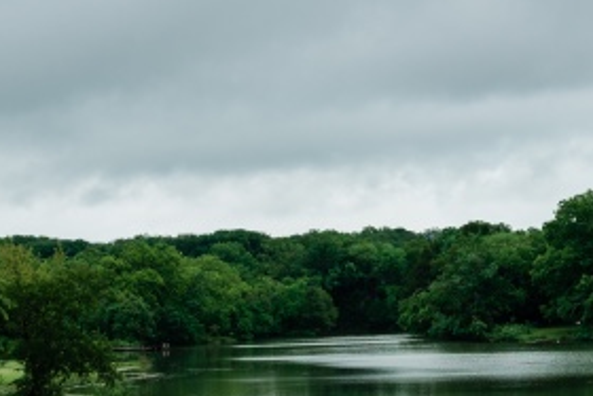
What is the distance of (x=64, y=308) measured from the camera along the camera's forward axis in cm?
4657

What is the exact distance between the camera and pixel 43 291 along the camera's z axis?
46.5m

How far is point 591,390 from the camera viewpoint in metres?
65.8

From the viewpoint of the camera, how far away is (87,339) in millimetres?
46647

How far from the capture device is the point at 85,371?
46696 millimetres

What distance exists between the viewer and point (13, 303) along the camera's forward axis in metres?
46.2

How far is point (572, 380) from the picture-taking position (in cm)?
7447

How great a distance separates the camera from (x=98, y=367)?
1845 inches

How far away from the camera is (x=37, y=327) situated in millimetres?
46524
